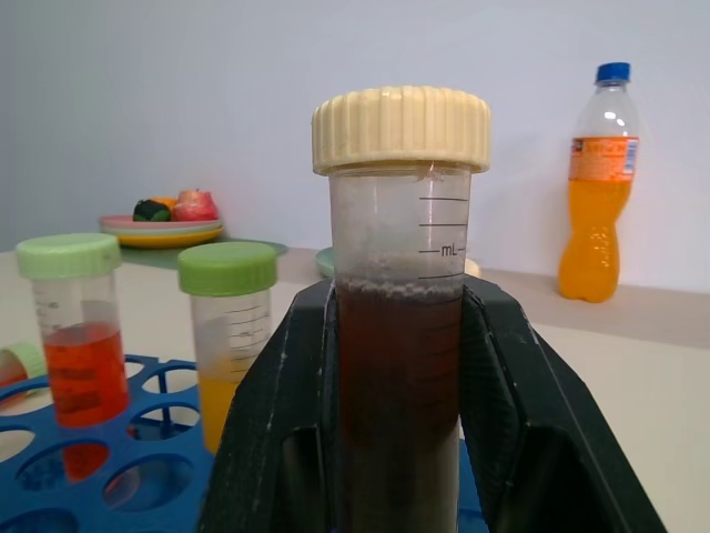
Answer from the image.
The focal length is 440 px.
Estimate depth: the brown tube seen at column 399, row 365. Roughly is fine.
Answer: Roughly 78 millimeters.
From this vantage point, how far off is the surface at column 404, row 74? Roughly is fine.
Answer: Roughly 616 millimeters.
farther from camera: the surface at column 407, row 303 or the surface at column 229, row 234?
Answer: The surface at column 229, row 234, by depth.
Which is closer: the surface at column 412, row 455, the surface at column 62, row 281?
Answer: It looks like the surface at column 412, row 455 is nearer.
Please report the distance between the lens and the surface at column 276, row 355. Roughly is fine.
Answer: I'd say 69 millimeters.
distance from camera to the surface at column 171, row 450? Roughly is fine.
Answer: Maybe 162 millimeters.
